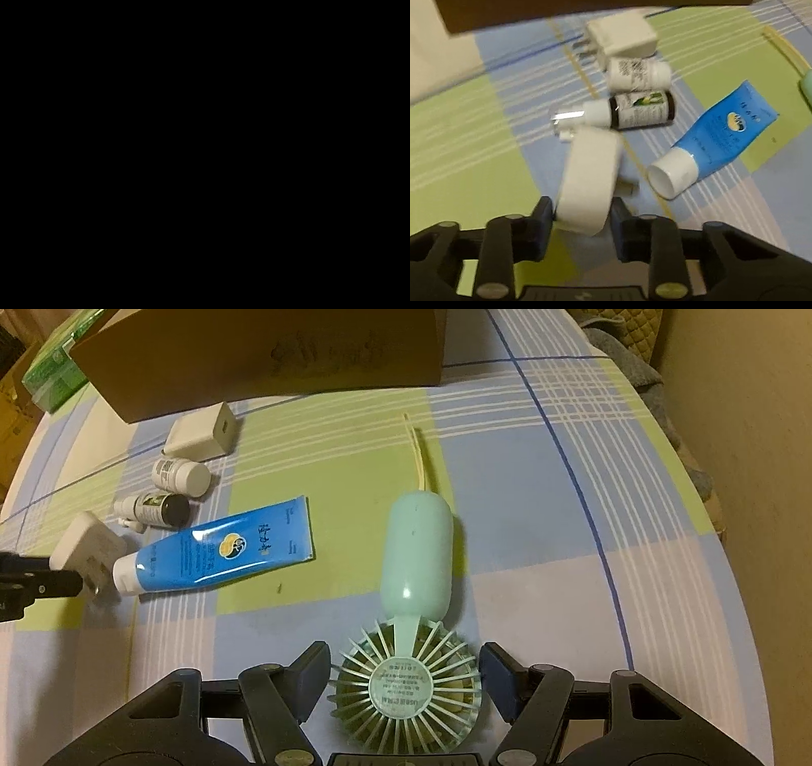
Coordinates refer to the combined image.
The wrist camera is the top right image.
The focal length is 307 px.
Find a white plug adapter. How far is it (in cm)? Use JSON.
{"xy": [590, 176], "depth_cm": 14.9}
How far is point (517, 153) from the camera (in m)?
0.214
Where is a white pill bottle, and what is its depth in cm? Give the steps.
Pixel: (640, 73)
Edge pixels: (605, 75), (671, 75)
Apparent size = 671 - 605 = 66 px
Actual size ≈ 5.0 cm
Depth = focal length * actual size / apparent size = 307 * 5.0 / 66 = 23.3 cm
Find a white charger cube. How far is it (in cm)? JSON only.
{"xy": [623, 39], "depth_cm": 23.4}
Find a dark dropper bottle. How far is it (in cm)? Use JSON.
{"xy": [631, 111], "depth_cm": 20.8}
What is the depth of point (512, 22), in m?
0.266
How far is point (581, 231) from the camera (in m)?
0.146
